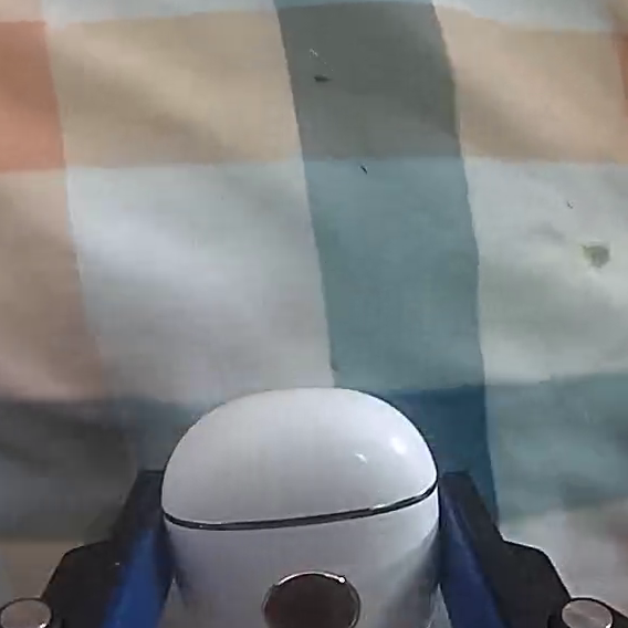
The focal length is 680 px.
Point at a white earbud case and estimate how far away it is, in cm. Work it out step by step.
Location: (303, 532)
Edges: (169, 544), (437, 529)
Apparent size = sqrt((437 - 169)**2 + (544 - 529)**2) = 268 px
Real size ~ 4.1 cm
Distance from the camera = focal length * real size / apparent size = 680 * 4.1 / 268 = 10.4 cm
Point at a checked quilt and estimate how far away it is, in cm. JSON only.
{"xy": [408, 178], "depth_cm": 13.4}
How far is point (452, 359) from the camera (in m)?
0.14
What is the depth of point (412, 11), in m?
0.13
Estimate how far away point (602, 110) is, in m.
0.14
